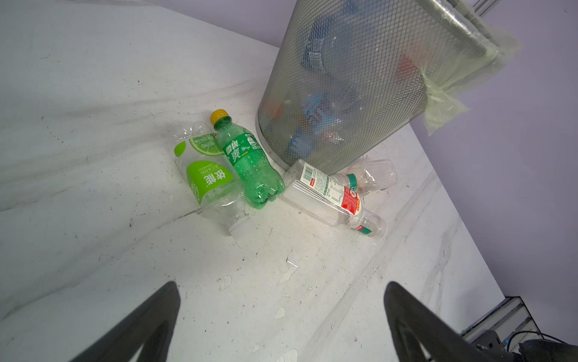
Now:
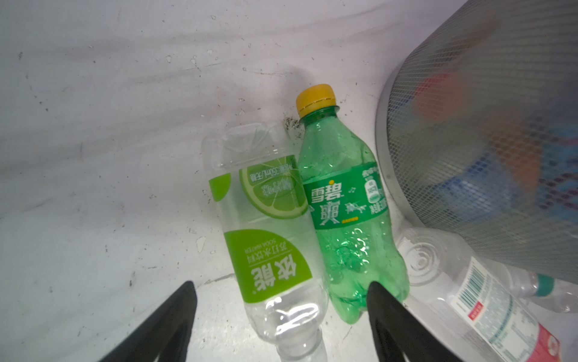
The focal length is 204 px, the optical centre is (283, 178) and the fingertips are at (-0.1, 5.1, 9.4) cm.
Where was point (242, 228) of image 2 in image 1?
[195, 161]
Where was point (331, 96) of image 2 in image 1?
[226, 113]
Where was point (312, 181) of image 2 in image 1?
[225, 144]
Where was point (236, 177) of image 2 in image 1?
[188, 141]
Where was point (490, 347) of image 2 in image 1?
[324, 197]
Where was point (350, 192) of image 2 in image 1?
[241, 142]
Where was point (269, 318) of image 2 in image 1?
[217, 197]
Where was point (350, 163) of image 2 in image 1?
[239, 133]
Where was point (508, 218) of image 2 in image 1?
[318, 152]
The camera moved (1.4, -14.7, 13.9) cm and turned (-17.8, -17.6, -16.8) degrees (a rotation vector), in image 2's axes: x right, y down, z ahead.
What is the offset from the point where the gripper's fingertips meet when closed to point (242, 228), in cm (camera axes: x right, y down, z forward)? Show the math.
Same point in image 1: (195, 161)
Lens distortion: small
Corrected for the turn = (195, 161) rotated by (17.8, 17.6, 16.8) degrees = (276, 81)
Disparity in y = 81 - 228 = -147 px
Pixels from centre = 81 - 178 = -97 px
Depth = (focal length × move down - pixels from centre × move ahead) / disparity = (204 × (-14.7) - (-97) × 13.9) / (-147) = (-2998.8 - (-1348.3)) / (-147) = -1650.5 / (-147) = 11.2 cm
Right of the camera ≈ -2.2 cm
Down from the camera ≈ 2.6 cm
Offset = (right, down, depth) - fingertips = (-2.2, 2.6, 11.2) - (-0.1, 5.1, 9.4) = (-2.1, -2.5, 1.8) cm
Between the fingers? no
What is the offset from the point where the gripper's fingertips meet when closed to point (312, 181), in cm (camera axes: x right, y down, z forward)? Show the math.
Same point in image 1: (225, 144)
Lens distortion: small
Corrected for the turn = (225, 144) rotated by (17.8, 17.6, 16.8) degrees = (309, 68)
Disparity in y = 68 - 181 = -113 px
Pixels from centre = 68 - 178 = -110 px
Depth = (focal length × move down - pixels from centre × move ahead) / disparity = (204 × (-14.7) - (-110) × 13.9) / (-113) = (-2998.8 - (-1529)) / (-113) = -1469.8 / (-113) = 13.0 cm
Right of the camera = (x - centre x) × depth / focal length = (312 - 283) × 13.0 / 204 = 1.8 cm
Down from the camera = (y - centre y) × depth / focal length = (181 - 178) × 13.0 / 204 = 0.2 cm
Offset = (right, down, depth) - fingertips = (1.8, 0.2, 13.0) - (-0.1, 5.1, 9.4) = (1.9, -4.9, 3.6) cm
Between the fingers? no
